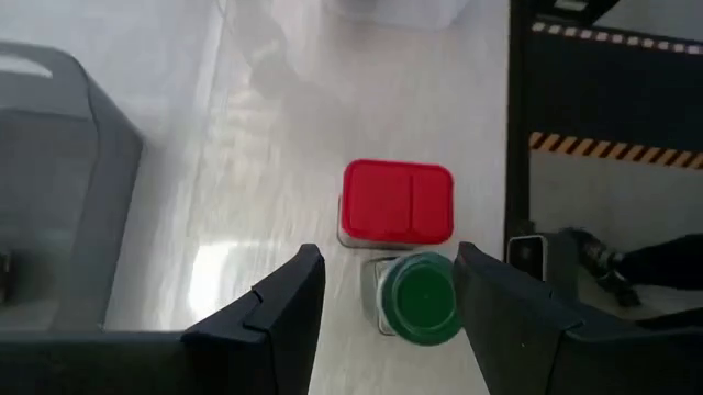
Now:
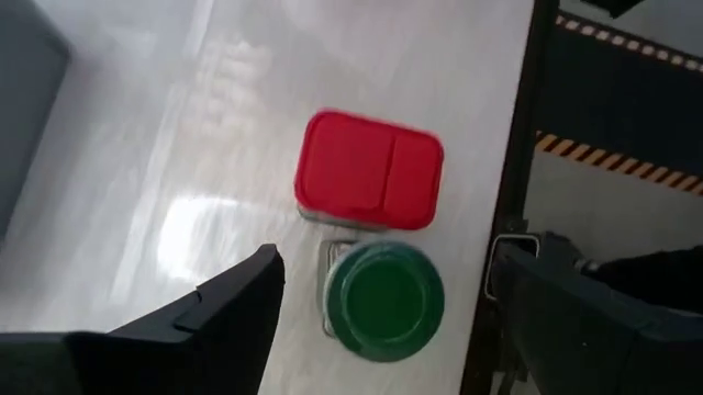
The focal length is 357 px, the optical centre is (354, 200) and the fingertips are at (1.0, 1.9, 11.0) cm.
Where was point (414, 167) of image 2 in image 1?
[431, 194]
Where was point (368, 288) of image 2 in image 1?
[411, 290]
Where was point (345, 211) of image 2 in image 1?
[383, 235]
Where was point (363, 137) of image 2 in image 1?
[388, 177]
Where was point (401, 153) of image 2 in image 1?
[419, 184]
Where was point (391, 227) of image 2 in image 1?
[420, 243]
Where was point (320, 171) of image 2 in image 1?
[360, 208]
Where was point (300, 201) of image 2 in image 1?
[347, 233]
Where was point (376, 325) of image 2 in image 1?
[421, 317]
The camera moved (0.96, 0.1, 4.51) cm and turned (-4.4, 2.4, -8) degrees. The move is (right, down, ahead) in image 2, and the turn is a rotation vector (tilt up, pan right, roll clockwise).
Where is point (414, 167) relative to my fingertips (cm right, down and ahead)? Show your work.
Same point in image 1: (431, 194)
Lens distortion: small
Without the rotation = (431, 194) rotated by (4.4, -2.4, 8) degrees = (418, 176)
Shift in y = 176 - 167 = 9 px, too small to triangulate
Depth by eye ≈ 15.8 cm
Right of the camera = (x - centre x) * depth / focal length = (414 - 354) * 15.8 / 357 = 2.7 cm
Down from the camera = (y - centre y) * depth / focal length = (167 - 200) * 15.8 / 357 = -1.5 cm
Offset = (right, down, depth) - fingertips = (2.7, -1.5, 15.8) - (1.0, 1.9, 11.0) = (1.7, -3.4, 4.8) cm
Between the fingers? no
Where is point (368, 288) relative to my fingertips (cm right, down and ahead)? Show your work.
Same point in image 1: (411, 290)
Lens distortion: small
Without the rotation = (411, 290) rotated by (4.4, -2.4, 8) degrees = (384, 267)
Shift in y = 267 - 288 = -21 px
Pixels from centre = 267 - 200 = 67 px
Depth = (focal length * move down - pixels from centre * move ahead) / shift = (357 * 0.1 - 67 * 4.51) / (-21) = (35.7 - 302.17) / (-21) = -266.47 / (-21) = 12.7 cm
Right of the camera = (x - centre x) * depth / focal length = (368 - 354) * 12.7 / 357 = 0.5 cm
Down from the camera = (y - centre y) * depth / focal length = (288 - 200) * 12.7 / 357 = 3.1 cm
Offset = (right, down, depth) - fingertips = (0.5, 3.1, 12.7) - (1.0, 1.9, 11.0) = (-0.5, 1.2, 1.7) cm
Between the fingers? maybe
